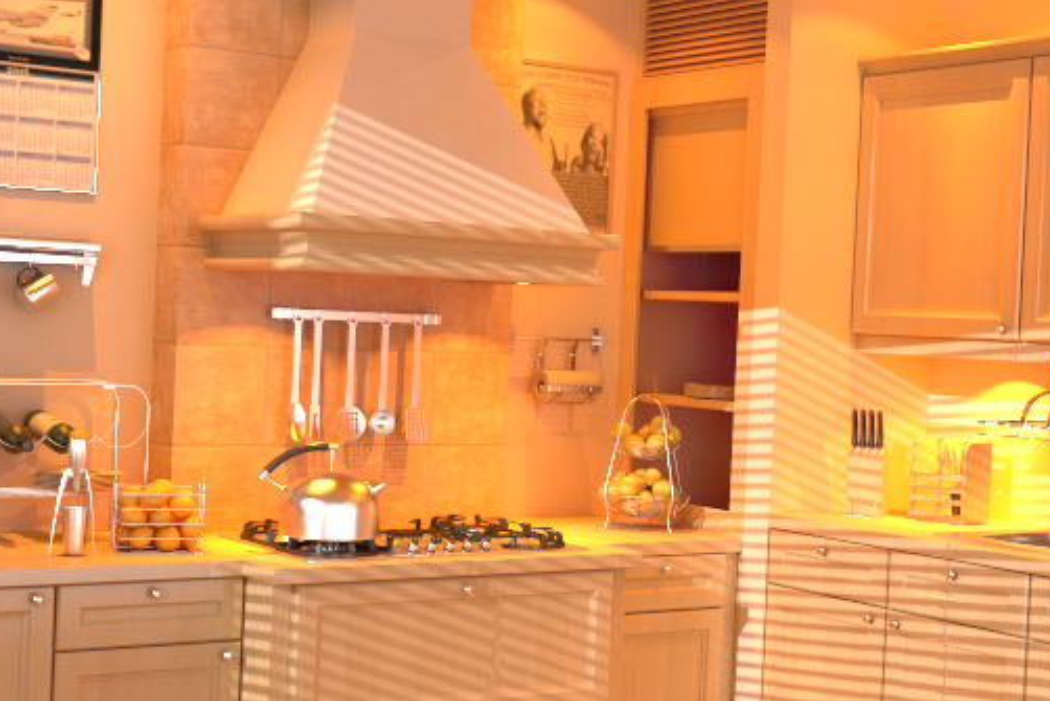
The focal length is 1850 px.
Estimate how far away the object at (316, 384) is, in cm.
480.9
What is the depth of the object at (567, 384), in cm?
540.0
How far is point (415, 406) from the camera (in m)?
4.963
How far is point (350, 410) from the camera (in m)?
4.853
